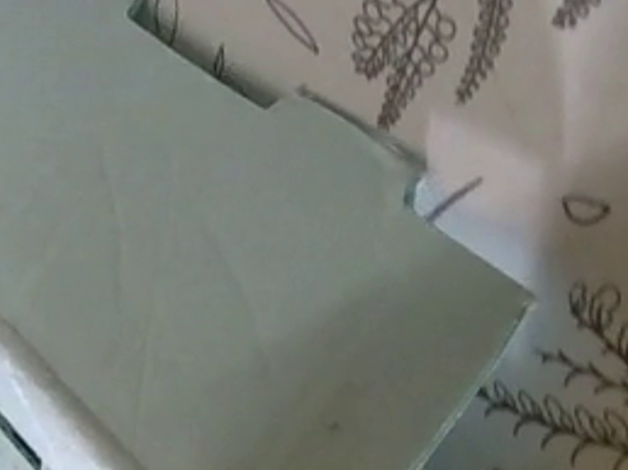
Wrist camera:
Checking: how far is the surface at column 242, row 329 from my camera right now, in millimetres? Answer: Somewhere near 95 mm.
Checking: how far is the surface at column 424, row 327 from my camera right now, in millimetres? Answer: Somewhere near 87 mm.
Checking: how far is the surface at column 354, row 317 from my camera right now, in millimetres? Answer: Somewhere near 90 mm.
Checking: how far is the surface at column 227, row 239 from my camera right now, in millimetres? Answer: Somewhere near 99 mm.
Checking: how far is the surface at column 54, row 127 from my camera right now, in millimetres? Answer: Somewhere near 114 mm.
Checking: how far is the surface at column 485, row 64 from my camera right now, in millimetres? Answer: Somewhere near 81 mm.
